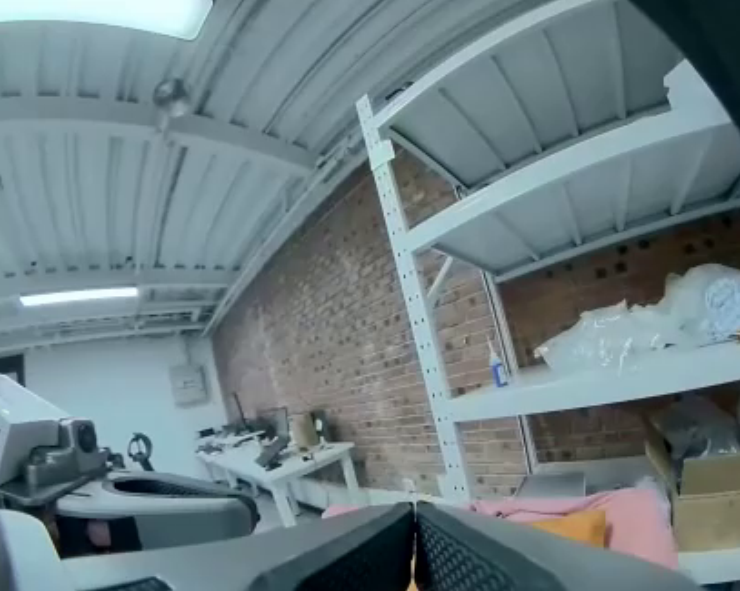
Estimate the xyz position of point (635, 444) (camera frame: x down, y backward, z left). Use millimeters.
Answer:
(507, -637, -998)

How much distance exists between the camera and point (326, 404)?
1.981 m

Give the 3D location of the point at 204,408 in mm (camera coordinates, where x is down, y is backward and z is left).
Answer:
(1620, -3860, 2674)

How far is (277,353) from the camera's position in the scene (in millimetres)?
2554

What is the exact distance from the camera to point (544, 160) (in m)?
0.461

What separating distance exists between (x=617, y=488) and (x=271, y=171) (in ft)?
9.013

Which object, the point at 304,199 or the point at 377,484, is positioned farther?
the point at 304,199

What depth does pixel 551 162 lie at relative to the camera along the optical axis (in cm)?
45.1

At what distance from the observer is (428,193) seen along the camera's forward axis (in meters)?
1.455

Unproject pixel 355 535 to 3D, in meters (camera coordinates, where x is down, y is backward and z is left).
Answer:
(0.072, -0.064, 0.007)

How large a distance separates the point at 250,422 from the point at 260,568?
369.2cm

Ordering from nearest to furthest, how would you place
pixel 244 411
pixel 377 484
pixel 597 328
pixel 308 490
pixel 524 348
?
pixel 597 328 < pixel 524 348 < pixel 377 484 < pixel 308 490 < pixel 244 411

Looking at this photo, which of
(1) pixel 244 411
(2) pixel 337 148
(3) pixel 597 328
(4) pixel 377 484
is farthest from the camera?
(1) pixel 244 411

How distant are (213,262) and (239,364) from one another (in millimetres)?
1264

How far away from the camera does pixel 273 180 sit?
2.294 m

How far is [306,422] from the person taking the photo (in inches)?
72.46

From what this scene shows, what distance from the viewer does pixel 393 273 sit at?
157.7 cm

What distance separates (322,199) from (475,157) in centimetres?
134.4

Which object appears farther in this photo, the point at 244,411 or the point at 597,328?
the point at 244,411

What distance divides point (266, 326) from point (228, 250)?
101.9 cm

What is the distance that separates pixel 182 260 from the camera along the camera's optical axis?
9.590 feet

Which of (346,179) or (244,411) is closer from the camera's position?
(346,179)

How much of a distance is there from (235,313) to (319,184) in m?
2.207
